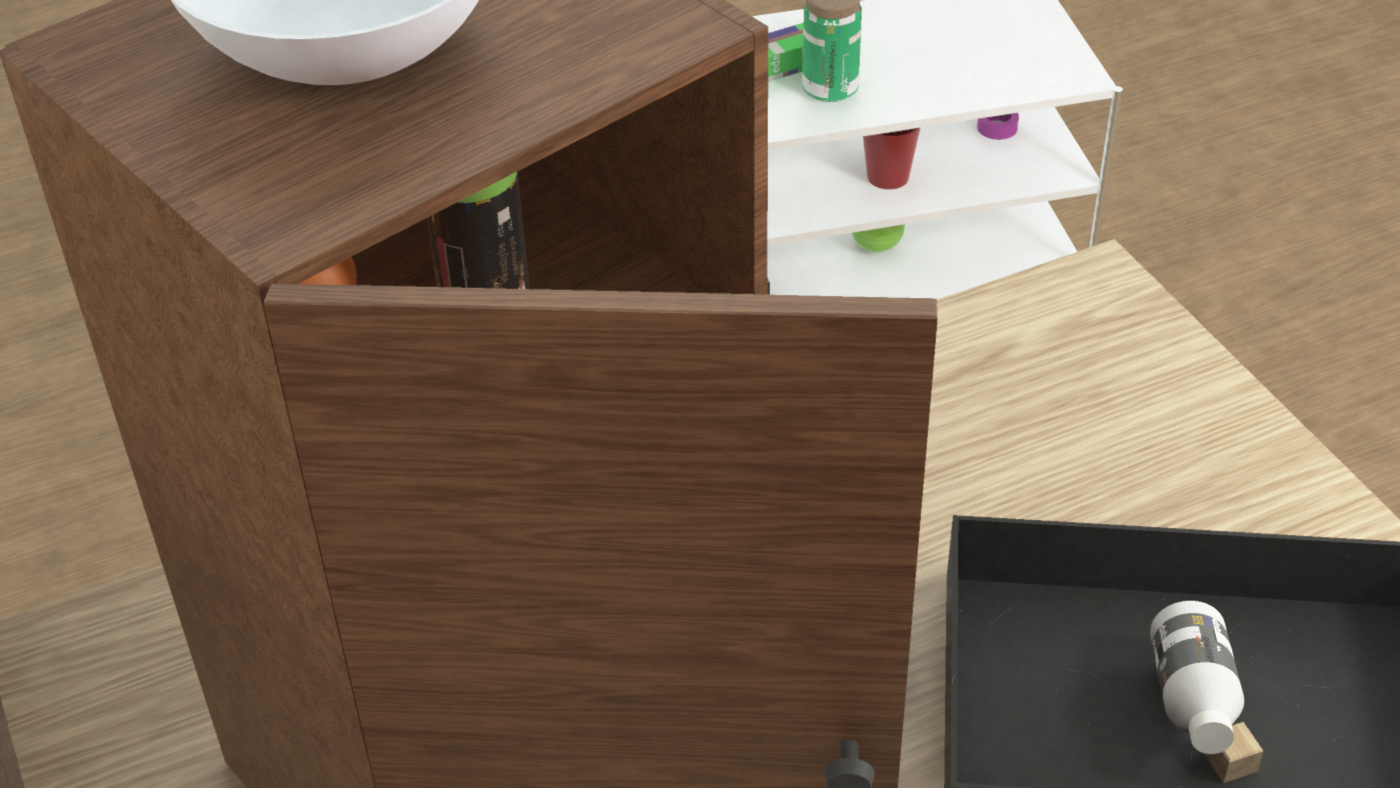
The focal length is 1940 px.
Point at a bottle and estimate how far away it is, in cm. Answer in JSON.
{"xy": [1197, 673], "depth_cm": 141.1}
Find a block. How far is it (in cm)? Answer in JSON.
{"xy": [1237, 755], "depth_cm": 142.1}
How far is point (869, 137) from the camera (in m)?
2.320
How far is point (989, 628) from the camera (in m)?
1.549
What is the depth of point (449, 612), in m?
1.025
